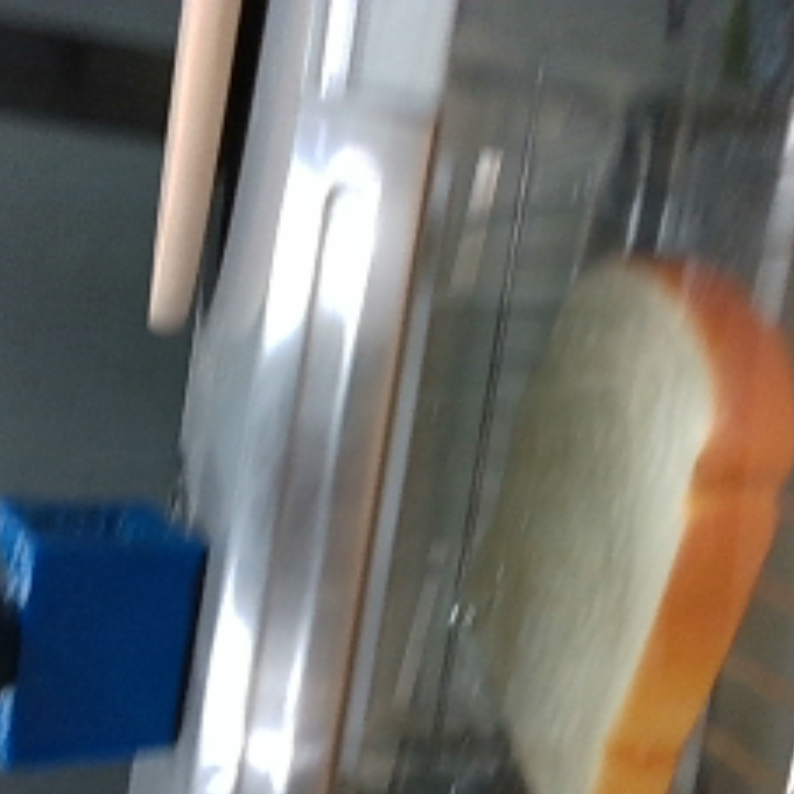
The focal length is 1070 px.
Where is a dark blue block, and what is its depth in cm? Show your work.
Pixel: (99, 575)
Edge pixels: (91, 760), (100, 505)
Apparent size = √((100 - 91)² + (760 - 505)²) = 255 px
True size ≈ 6.0 cm
Distance = focal length · true size / apparent size = 1070 · 6.0 / 255 = 25.2 cm
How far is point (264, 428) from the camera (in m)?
0.150
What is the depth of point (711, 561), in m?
0.232
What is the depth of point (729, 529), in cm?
23.0
